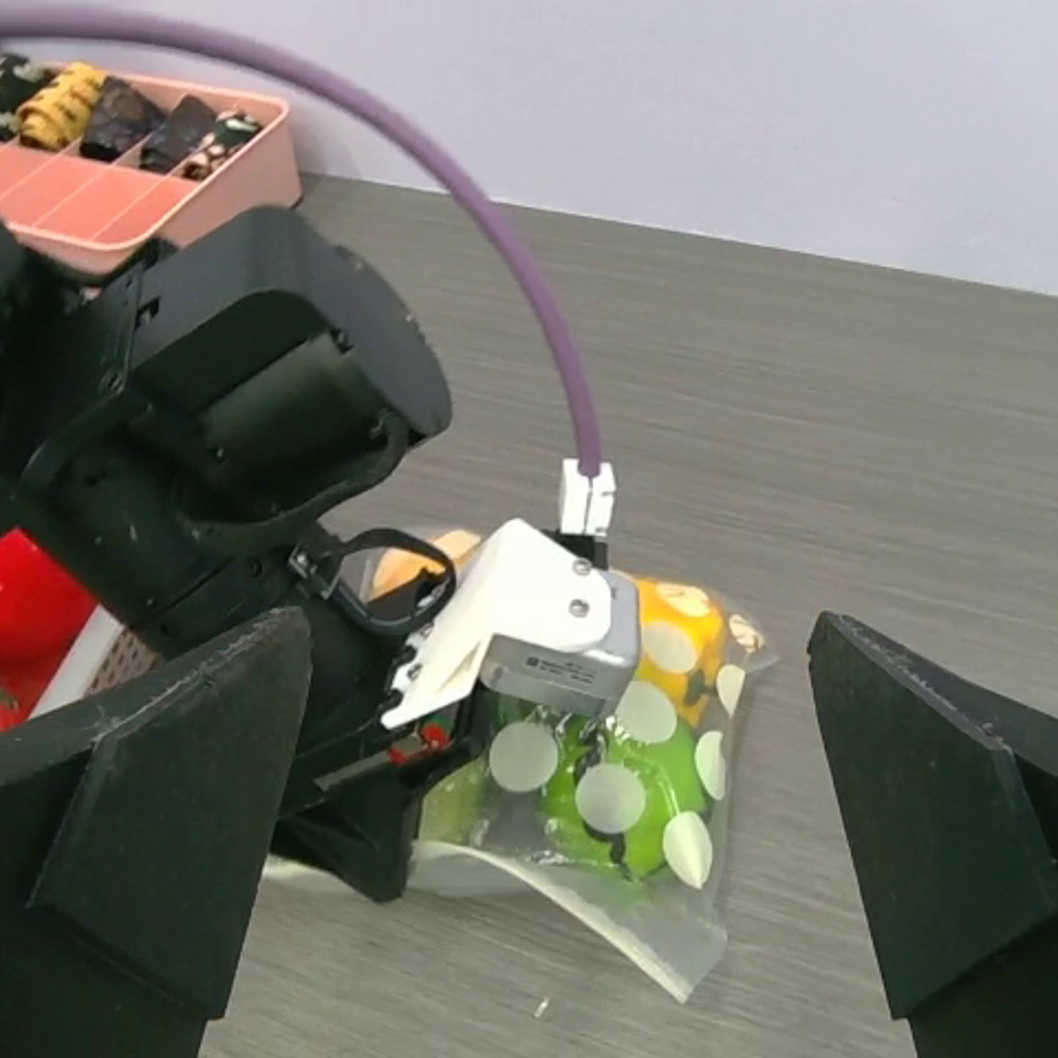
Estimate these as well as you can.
**Question:** Is the green pepper's width bigger than 20cm? Answer yes or no.
**Answer:** No.

